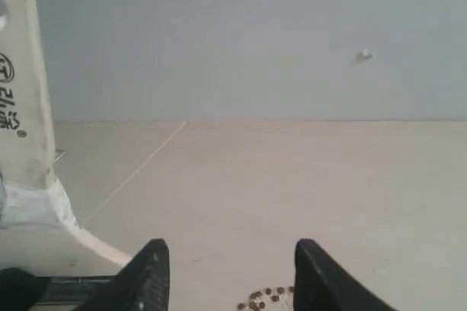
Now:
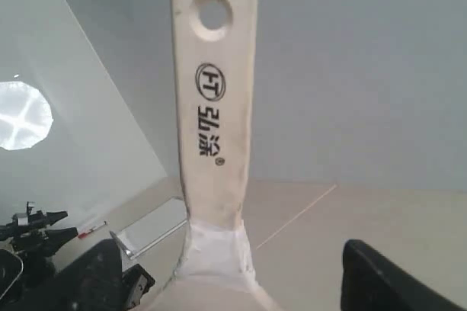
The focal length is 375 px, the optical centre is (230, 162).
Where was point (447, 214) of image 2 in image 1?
[270, 139]
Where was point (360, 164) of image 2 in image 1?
[206, 100]
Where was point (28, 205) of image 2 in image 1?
out of view
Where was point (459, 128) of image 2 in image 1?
[274, 68]
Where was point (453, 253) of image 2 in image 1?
[272, 169]
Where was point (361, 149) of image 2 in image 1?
[205, 87]
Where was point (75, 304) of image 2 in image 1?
on the gripper
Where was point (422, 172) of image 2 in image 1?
[252, 105]
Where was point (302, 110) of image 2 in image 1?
[149, 50]
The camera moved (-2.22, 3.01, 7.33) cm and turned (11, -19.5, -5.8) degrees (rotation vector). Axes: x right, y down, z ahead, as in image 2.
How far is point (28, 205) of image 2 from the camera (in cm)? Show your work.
Match in image 1: out of view, so can't triangulate
Estimated depth ≈ 150.4 cm
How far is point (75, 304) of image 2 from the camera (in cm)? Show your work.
Match in image 1: it moves with the camera, so can't triangulate
Estimated depth ≈ 8.5 cm
